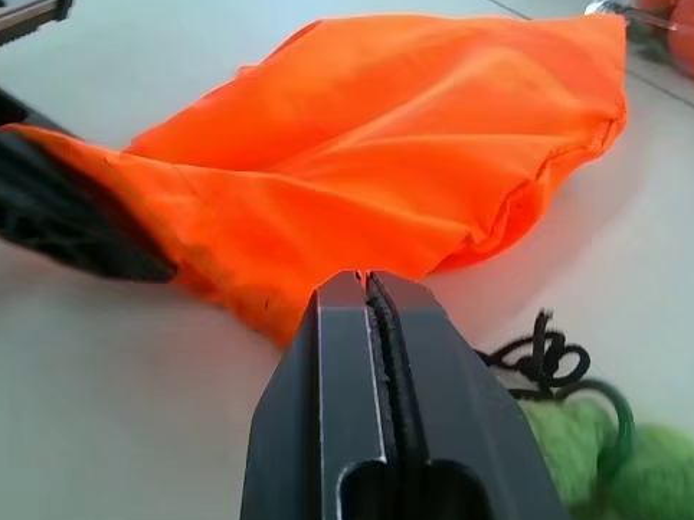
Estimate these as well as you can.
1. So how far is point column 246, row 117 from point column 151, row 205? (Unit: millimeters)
Approximately 52 mm.
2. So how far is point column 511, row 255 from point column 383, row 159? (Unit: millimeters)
Approximately 53 mm.
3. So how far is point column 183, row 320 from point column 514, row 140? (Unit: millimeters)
Approximately 104 mm.
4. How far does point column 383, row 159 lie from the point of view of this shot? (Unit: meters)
Approximately 0.16 m.
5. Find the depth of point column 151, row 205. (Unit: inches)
Approximately 5 in.
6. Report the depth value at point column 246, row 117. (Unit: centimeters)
Approximately 17 cm.
